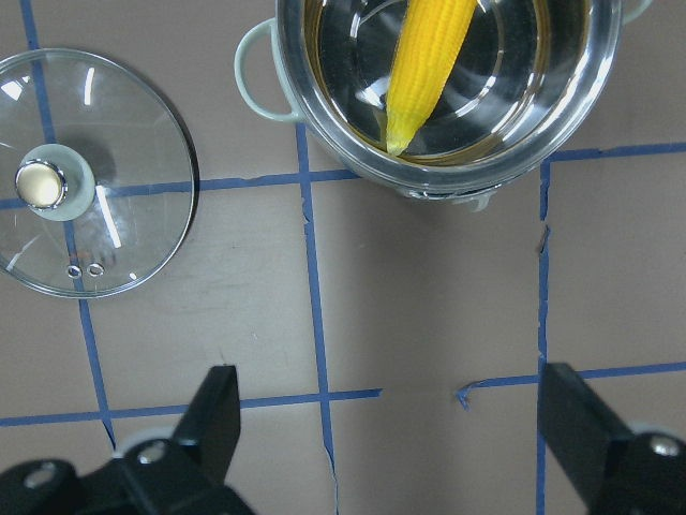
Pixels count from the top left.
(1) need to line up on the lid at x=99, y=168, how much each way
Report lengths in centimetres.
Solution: Move 26.2 centimetres to the left and 5.4 centimetres up.
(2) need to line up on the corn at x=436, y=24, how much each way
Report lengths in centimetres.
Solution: Move 4.8 centimetres to the right and 16.5 centimetres up.
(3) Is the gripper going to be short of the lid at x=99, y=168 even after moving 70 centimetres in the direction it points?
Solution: No
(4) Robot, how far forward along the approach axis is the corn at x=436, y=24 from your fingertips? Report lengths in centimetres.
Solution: The corn at x=436, y=24 is 26.5 centimetres ahead.
